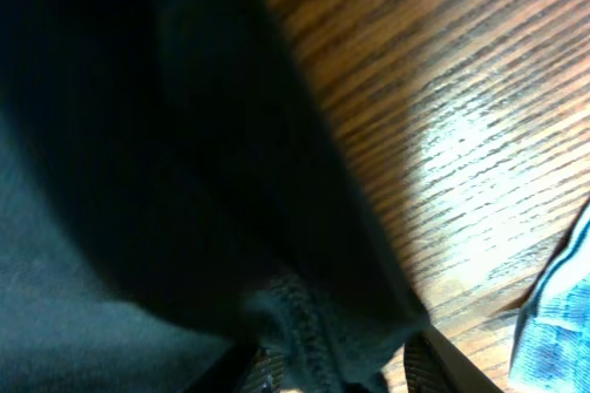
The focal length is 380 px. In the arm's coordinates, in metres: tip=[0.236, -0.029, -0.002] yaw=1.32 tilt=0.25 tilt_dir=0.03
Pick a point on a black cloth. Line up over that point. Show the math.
Black cloth: pixel (177, 237)
Where the gripper would land: (340, 325)
Offset right in the image ≈ -0.035 m
Offset up in the image ≈ 0.029 m
Image right, in the arm's axes = (cos(yaw), sin(yaw)) = (cos(1.32), sin(1.32)) = (0.248, 0.969)
Image up, in the arm's axes = (-sin(yaw), cos(yaw)) = (-0.969, 0.248)
Move = offset right × image right + offset up × image up = -0.035 × (0.248, 0.969) + 0.029 × (-0.969, 0.248) = (-0.037, -0.027) m
Goal = tip + move = (0.236, -0.029) + (-0.037, -0.027) = (0.199, -0.056) m
Distance to move = √((-0.037)² + (-0.027)²) = 0.046 m
Already lined up (within 0.02 m)? 0.046 ≥ 0.02, so no
